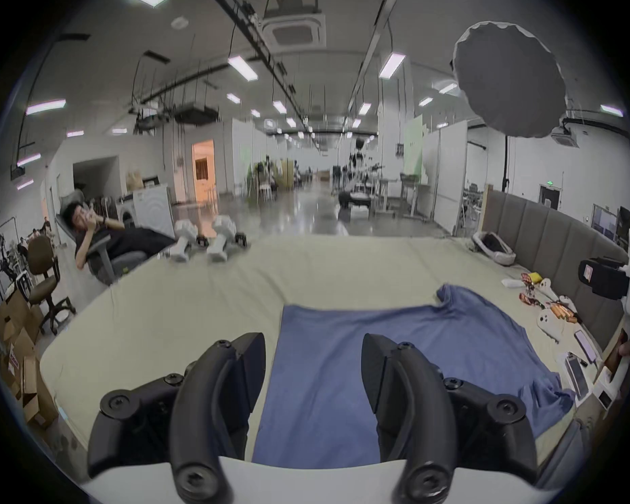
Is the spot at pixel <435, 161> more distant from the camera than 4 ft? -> yes
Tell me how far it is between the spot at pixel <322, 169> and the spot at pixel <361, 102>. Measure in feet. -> 10.1 ft
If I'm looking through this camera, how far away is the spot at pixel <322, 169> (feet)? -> 21.8 ft
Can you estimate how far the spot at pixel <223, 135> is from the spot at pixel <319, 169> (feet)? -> 12.3 ft
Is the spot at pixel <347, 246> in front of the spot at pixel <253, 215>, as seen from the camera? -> yes
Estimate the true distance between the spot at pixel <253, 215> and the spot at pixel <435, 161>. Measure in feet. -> 12.6 ft
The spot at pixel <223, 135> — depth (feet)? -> 18.5 ft
